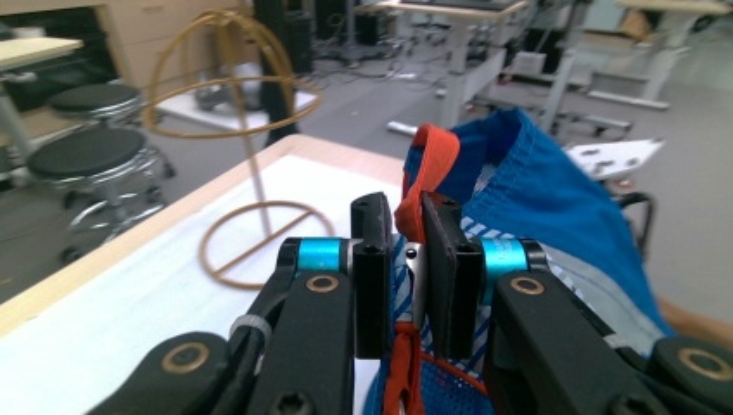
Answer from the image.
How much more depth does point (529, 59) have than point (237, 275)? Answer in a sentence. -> Point (529, 59) is farther from the camera than point (237, 275) by 2.57 metres.
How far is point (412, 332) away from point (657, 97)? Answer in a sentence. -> Measured in 3D, the distance from point (412, 332) to point (657, 97) is 3.75 metres.
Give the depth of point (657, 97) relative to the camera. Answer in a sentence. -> In camera coordinates, point (657, 97) has a depth of 2.94 metres.
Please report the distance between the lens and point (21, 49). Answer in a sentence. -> Looking through the camera, point (21, 49) is about 1.21 metres away.
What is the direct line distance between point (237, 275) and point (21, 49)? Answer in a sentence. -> The Euclidean distance from point (237, 275) to point (21, 49) measures 1.39 metres.
